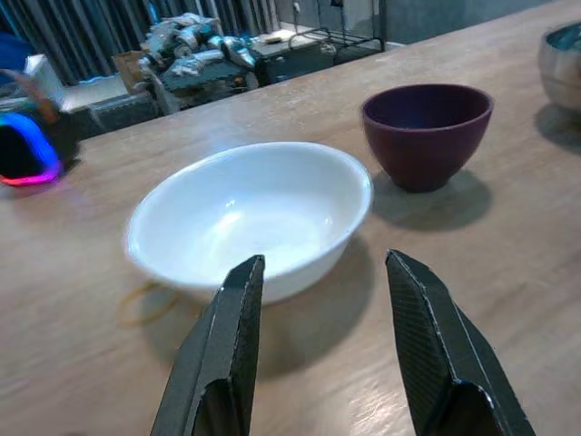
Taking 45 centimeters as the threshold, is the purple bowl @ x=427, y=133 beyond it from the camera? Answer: no
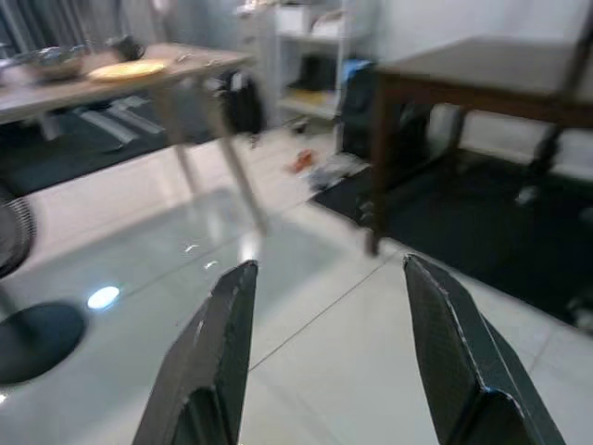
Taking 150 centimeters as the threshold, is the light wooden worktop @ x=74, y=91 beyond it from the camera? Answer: no
